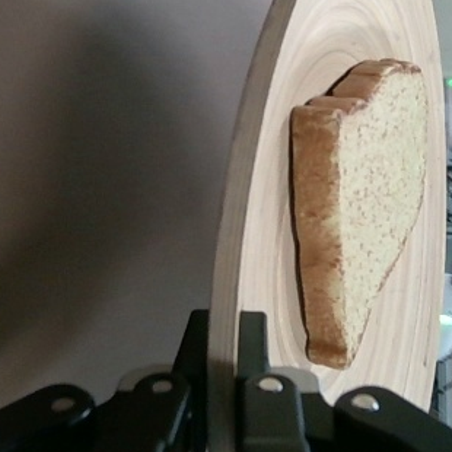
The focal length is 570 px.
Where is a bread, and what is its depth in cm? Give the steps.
Position in the image: (357, 204)
Edge pixels: (357, 64), (357, 350)
Apparent span = 350 - 64 = 286 px
Actual span ≈ 12.4 cm
Distance = focal length · actual span / apparent span = 570 · 12.4 / 286 = 24.7 cm
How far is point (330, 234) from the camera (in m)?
0.21
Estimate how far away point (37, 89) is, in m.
0.21
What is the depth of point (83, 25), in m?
0.24
